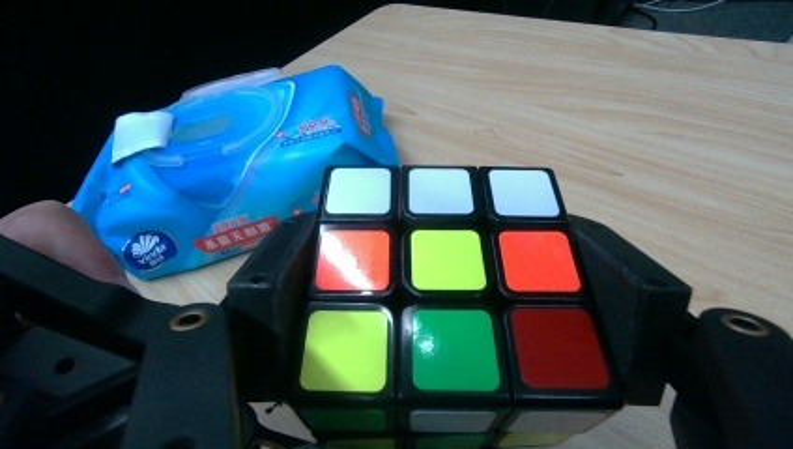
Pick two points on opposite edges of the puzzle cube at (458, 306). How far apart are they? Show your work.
Real size ≈ 5.0 cm
Edge pixels: (305, 304), (595, 309)
Size in the image = √((595 - 305)² + (309 - 304)²) = 290 px
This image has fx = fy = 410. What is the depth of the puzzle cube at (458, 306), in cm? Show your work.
Depth = focal length · real size / size in the image = 410 · 5.0 / 290 = 7.1 cm
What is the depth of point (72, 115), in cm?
49.2
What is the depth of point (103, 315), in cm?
7.8
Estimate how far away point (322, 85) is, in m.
0.299
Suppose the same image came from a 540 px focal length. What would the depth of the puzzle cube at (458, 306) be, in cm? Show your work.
Depth = focal length · real size / size in the image = 540 · 5.0 / 290 = 9.3 cm
